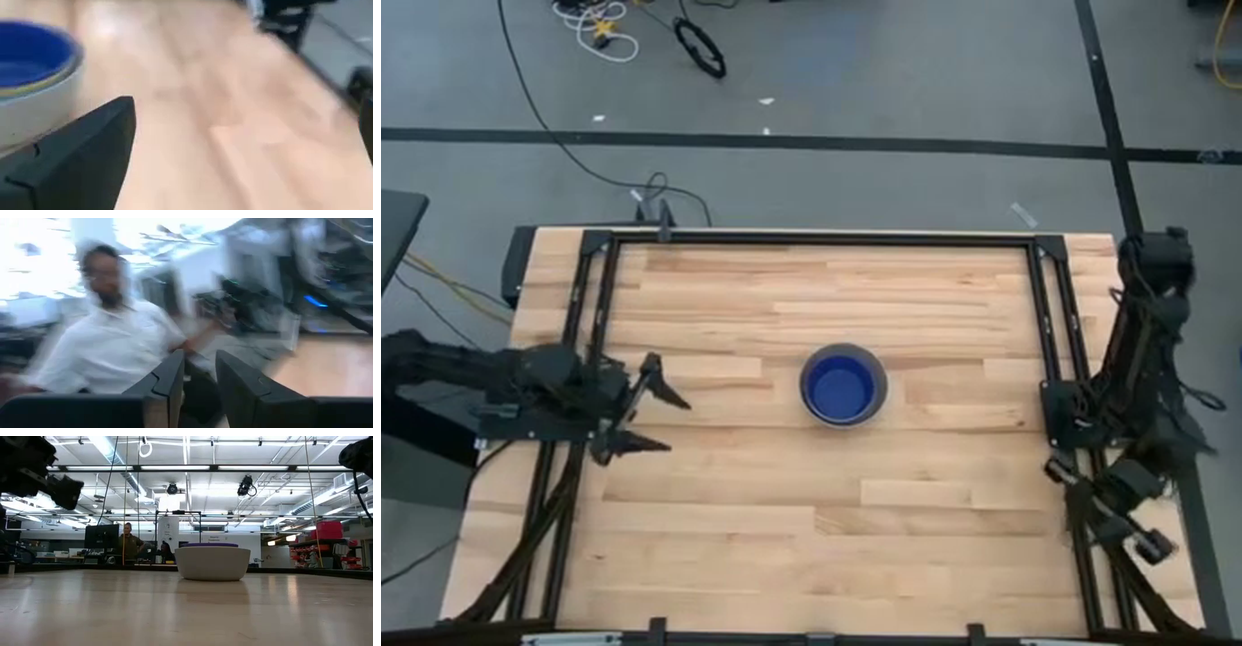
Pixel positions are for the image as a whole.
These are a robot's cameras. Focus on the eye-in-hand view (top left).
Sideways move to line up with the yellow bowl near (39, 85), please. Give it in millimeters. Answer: 158 mm left
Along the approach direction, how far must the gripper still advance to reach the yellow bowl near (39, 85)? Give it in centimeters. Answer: 17.7 cm
